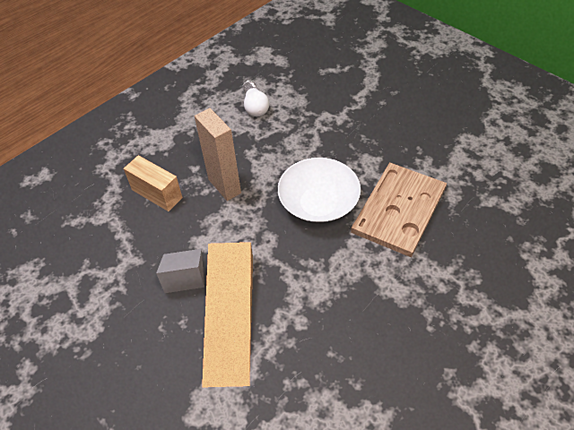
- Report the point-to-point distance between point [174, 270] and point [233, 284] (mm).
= 88
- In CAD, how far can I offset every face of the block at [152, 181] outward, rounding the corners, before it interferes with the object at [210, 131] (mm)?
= 56
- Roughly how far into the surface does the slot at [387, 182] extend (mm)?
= 7
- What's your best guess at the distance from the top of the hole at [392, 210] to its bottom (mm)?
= 11
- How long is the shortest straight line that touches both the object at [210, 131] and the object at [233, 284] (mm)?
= 114
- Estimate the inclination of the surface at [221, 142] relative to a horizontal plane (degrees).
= 90
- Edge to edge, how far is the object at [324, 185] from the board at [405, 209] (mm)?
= 20
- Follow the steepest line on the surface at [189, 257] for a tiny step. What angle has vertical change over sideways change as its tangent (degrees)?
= 39
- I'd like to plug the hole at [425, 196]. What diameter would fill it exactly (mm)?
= 17
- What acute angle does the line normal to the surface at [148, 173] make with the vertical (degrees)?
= 0
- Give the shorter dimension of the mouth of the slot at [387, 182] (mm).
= 16
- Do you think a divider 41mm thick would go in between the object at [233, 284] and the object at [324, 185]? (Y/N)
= Y
